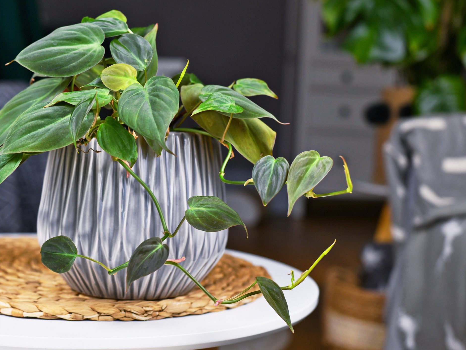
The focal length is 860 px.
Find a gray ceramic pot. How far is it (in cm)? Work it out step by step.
Pixel: (132, 214)
Edges: (38, 225), (223, 198)
Apparent size = √((223 − 38)² + (225 − 198)²) = 187 px
Actual size ≈ 17.1 cm
Depth = focal length × actual size / apparent size = 860 × 17.1 / 187 = 78.6 cm
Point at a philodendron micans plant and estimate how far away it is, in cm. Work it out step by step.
Pixel: (132, 114)
Edges: (15, 60), (331, 247)
Apparent size = √((331 − 15)² + (247 − 60)²) = 367 px
Actual size ≈ 31.6 cm
Depth = focal length × actual size / apparent size = 860 × 31.6 / 367 = 74.0 cm
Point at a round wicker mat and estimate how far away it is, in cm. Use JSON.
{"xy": [38, 284], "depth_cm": 87.5}
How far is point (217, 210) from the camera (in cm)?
73.6
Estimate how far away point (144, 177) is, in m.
0.78
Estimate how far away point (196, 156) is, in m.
0.81
